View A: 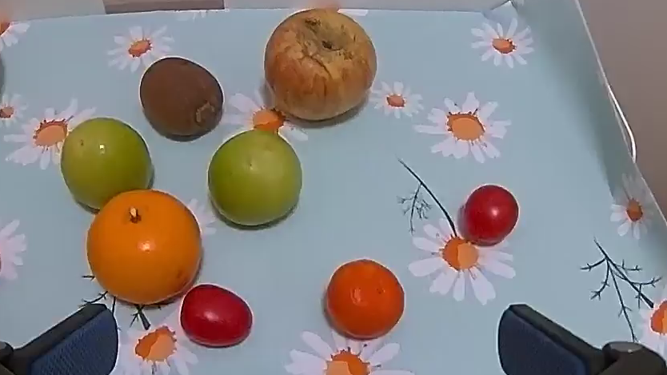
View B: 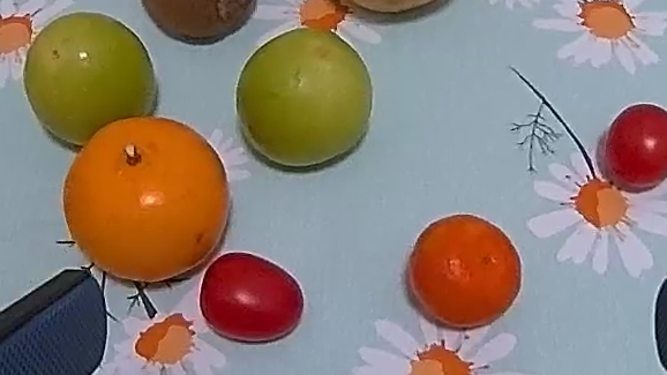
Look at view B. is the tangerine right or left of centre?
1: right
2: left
1
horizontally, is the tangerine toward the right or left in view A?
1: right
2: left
2
